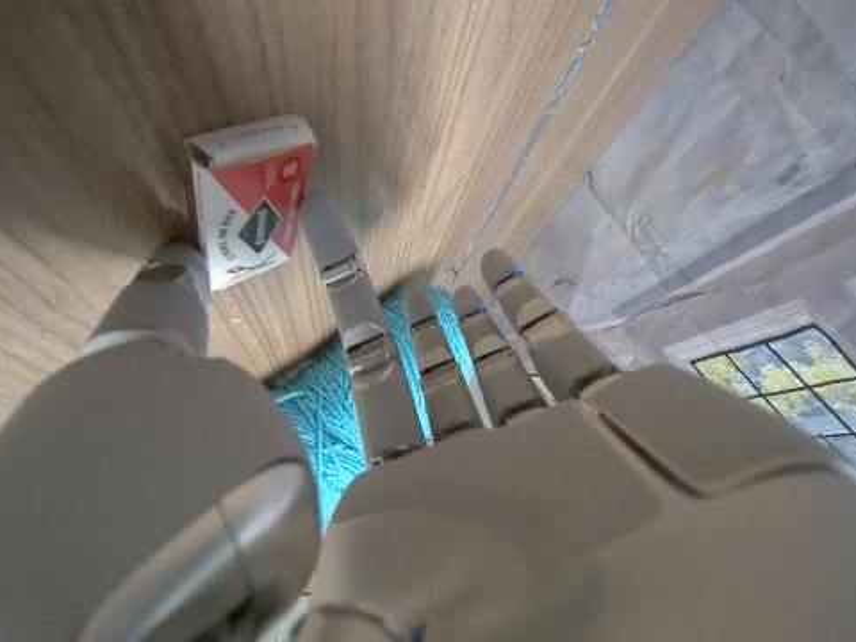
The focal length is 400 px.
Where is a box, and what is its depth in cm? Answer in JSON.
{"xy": [252, 159], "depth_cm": 11.1}
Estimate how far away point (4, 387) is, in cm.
12.7
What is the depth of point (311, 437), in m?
0.268
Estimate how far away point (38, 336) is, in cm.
12.1
